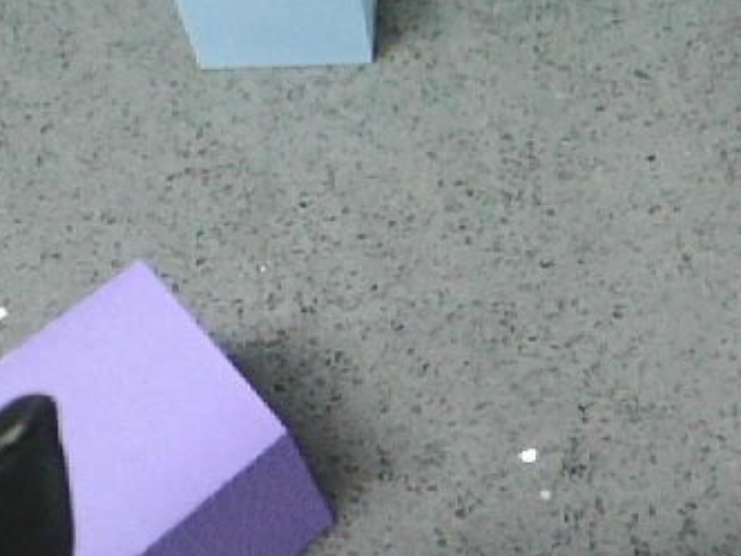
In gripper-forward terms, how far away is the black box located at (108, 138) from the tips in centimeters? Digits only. No black box in this image
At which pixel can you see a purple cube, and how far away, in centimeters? (132, 467), 23.4 cm
